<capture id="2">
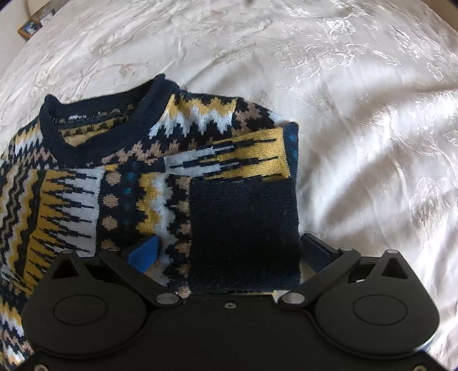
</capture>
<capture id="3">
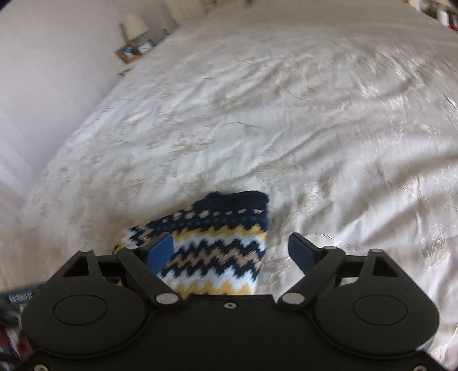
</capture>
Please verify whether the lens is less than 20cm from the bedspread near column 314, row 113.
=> no
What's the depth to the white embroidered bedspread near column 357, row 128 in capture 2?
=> 15.4cm
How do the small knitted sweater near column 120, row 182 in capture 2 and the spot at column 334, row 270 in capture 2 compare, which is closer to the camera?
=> the spot at column 334, row 270 in capture 2
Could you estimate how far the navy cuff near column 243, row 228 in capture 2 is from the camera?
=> 13.1cm
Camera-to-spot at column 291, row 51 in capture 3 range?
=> 54.2cm
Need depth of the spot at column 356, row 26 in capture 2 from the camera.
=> 22.1cm
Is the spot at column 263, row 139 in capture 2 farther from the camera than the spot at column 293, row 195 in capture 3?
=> no
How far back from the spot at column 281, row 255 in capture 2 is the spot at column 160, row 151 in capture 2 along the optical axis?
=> 3.6cm
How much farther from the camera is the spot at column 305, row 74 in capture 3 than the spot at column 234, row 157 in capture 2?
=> 29.1cm
